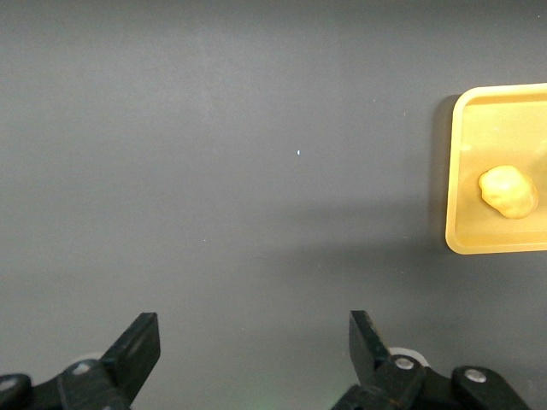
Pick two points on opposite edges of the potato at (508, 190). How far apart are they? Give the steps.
Physical size ≈ 6.3 cm
Opposite edges: (495, 208), (522, 174)
Size in pixels = √((522 − 495)² + (208 − 174)²) = 43 px
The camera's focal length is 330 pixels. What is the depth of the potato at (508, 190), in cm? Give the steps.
Distance = focal length × physical size ÷ size in pixels = 330 × 6.3 ÷ 43 = 48.3 cm
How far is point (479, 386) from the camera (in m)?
0.092
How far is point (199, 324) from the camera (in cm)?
61.1
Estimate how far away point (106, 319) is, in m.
0.610
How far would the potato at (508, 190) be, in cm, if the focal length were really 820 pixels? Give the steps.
Distance = focal length × physical size ÷ size in pixels = 820 × 6.3 ÷ 43 = 120.1 cm
